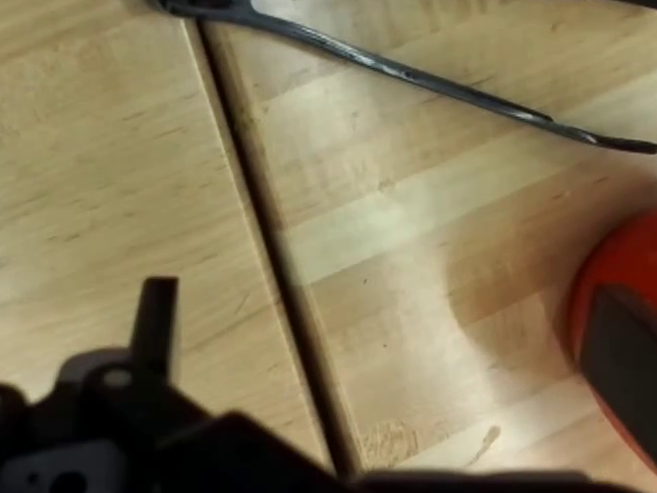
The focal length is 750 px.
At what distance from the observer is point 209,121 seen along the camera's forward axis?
0.27 metres

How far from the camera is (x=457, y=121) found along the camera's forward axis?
314 mm

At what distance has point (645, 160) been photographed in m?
0.36

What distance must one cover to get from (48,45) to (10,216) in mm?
61

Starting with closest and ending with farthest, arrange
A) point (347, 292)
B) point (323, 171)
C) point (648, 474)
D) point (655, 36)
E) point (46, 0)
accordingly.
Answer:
point (46, 0) → point (323, 171) → point (347, 292) → point (655, 36) → point (648, 474)

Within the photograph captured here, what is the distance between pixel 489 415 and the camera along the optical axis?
36.8cm

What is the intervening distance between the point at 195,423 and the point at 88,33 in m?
0.19

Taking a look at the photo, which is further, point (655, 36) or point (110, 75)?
point (655, 36)

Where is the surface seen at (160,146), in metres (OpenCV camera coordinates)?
(-0.062, -0.037, 0.268)

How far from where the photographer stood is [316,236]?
0.30 meters

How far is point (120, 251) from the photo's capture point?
0.897 feet

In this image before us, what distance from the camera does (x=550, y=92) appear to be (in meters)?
0.33

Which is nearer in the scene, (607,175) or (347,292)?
(347,292)

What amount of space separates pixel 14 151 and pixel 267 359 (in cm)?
13.1

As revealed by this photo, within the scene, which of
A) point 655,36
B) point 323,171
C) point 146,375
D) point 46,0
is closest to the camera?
point 146,375

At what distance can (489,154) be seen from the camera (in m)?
0.33

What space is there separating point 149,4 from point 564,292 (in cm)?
23.1

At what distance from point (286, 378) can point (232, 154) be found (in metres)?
0.10

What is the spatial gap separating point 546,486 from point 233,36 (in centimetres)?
20.9

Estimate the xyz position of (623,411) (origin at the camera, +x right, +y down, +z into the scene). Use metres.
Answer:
(0.057, 0.032, 0.153)

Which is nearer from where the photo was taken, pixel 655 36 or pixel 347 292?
pixel 347 292

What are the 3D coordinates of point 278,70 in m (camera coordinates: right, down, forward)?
(-0.019, -0.066, 0.278)

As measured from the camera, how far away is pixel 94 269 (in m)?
0.27
